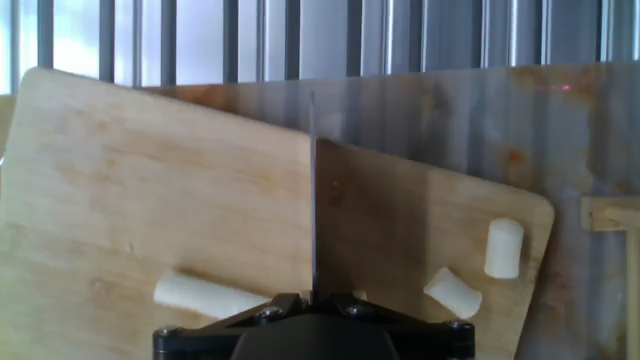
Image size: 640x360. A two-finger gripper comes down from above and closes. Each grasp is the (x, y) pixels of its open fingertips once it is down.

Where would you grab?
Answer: [[467, 242], [533, 250]]

